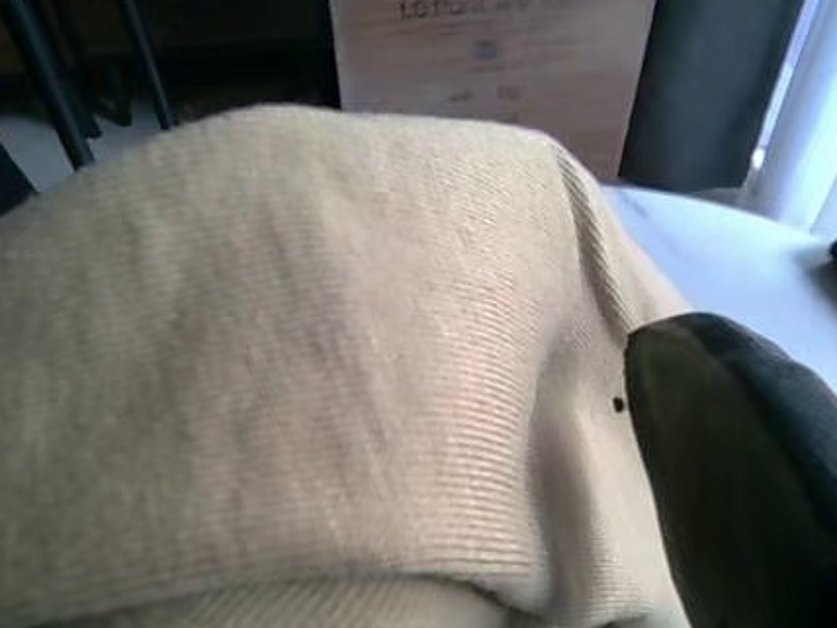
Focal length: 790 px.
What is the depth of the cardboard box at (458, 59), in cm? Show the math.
Actual size ~ 35.8 cm
Edge pixels: (337, 59), (640, 59)
Apparent size = 640 - 337 = 303 px
Depth = focal length * actual size / apparent size = 790 * 35.8 / 303 = 93.3 cm
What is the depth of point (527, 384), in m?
0.08
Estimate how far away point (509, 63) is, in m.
0.94
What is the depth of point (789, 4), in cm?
87.5
